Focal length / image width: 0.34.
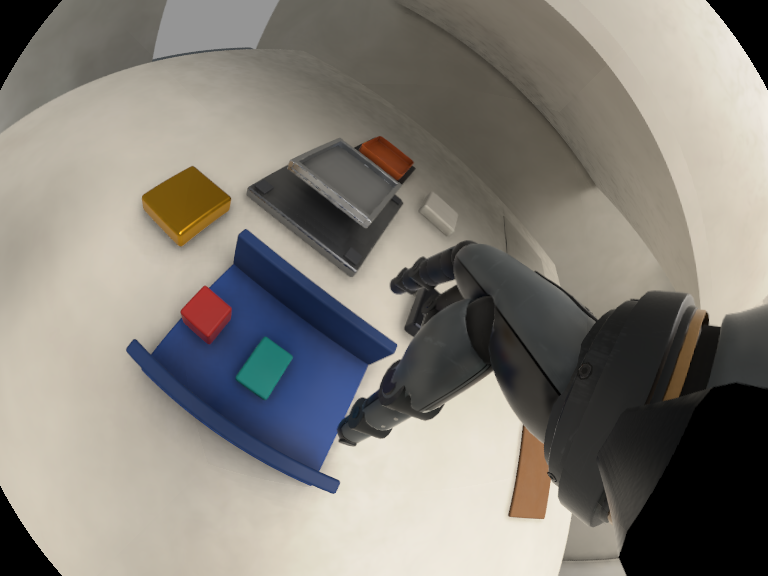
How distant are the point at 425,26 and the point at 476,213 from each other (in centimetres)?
102.2

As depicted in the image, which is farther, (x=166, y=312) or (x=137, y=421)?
(x=166, y=312)

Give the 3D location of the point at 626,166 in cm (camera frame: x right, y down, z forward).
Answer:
(55.8, -28.0, 36.5)

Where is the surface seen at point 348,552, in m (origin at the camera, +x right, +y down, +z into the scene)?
(-0.042, 0.312, 0.191)

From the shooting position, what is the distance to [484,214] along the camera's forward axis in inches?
35.19

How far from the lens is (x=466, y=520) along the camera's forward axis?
286 millimetres

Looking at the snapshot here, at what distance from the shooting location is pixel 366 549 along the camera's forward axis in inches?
7.97

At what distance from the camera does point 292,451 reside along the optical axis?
0.741ft

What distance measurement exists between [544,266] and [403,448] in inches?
44.75

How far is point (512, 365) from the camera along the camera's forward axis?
0.06 m

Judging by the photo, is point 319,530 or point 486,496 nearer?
point 319,530

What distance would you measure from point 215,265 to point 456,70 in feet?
4.41

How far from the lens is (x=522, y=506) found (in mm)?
343

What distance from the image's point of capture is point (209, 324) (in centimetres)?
20.4

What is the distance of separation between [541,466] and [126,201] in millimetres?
933

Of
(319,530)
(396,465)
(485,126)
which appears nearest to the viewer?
(319,530)

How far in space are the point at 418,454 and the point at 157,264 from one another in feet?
1.40

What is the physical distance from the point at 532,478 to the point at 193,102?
3.695 ft

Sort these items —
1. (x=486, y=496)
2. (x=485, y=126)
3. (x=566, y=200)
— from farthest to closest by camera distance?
1. (x=566, y=200)
2. (x=485, y=126)
3. (x=486, y=496)

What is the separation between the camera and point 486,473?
1.159 ft

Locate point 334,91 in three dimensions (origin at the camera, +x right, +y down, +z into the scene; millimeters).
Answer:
(-183, -726, 759)

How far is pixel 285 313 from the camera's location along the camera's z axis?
0.30 metres

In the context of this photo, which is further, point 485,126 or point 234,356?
point 485,126
